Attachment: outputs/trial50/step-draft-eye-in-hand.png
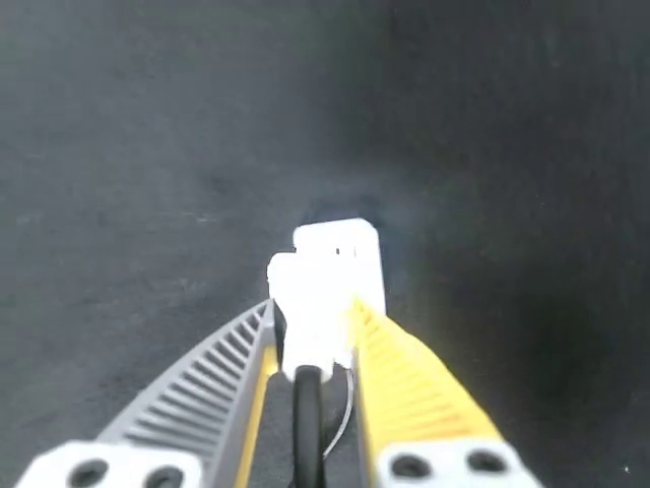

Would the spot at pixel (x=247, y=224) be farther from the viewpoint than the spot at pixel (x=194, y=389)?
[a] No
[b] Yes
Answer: b
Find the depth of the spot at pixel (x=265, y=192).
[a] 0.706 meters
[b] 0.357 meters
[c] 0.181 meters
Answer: c
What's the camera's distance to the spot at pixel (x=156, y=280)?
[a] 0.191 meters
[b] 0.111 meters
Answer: a
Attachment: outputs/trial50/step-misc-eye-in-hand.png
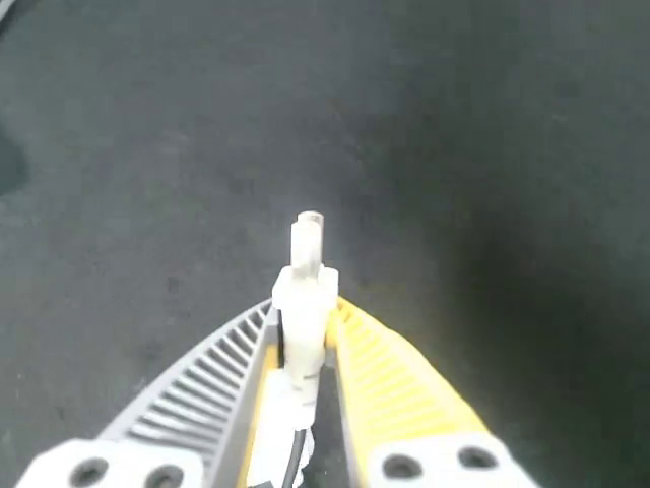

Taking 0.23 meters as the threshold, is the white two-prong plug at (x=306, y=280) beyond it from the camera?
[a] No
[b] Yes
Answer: a
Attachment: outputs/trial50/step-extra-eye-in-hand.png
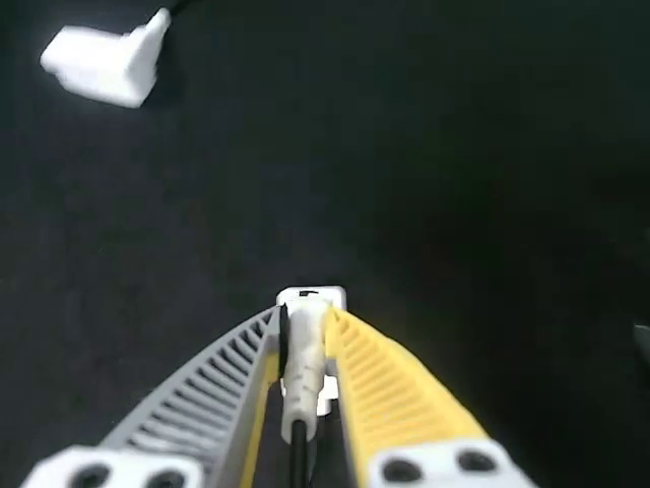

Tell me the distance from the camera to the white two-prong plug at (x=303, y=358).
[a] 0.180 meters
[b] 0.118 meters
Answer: b
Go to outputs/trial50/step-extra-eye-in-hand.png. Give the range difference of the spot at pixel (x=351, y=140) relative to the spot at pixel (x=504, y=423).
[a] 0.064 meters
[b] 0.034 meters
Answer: b
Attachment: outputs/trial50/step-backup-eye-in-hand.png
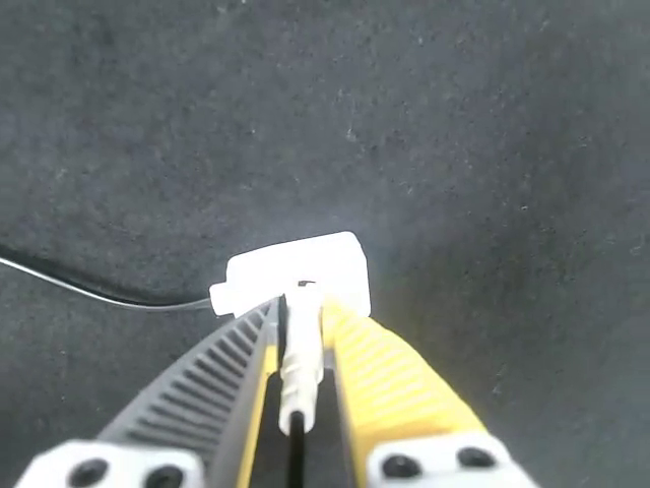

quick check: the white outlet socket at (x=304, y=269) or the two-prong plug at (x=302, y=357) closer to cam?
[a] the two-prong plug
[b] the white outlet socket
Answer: a
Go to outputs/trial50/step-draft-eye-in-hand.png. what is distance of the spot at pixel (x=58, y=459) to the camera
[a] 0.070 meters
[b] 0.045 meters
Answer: a
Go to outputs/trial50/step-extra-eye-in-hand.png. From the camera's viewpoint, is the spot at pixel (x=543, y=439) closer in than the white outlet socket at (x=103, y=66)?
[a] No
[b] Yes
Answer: b
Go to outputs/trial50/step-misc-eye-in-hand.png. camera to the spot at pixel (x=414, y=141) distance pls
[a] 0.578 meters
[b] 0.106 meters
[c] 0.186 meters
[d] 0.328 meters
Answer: c
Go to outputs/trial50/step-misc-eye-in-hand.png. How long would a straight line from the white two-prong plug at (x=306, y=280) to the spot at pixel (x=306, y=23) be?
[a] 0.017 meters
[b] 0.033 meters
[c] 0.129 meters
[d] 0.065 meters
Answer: c
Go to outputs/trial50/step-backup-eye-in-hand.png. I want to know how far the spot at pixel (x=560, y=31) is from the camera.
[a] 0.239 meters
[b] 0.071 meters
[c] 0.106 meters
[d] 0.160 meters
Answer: d
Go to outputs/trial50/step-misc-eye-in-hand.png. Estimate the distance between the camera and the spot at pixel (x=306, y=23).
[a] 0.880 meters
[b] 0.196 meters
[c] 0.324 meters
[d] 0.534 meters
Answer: b
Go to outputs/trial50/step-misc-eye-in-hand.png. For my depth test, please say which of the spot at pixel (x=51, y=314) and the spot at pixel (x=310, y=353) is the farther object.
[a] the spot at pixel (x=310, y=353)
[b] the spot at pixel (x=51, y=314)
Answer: b
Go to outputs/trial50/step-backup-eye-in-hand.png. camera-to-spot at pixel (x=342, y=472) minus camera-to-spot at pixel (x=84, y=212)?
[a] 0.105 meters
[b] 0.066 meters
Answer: b
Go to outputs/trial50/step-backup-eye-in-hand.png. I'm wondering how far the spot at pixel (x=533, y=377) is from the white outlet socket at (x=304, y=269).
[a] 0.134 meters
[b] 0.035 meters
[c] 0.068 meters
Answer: a
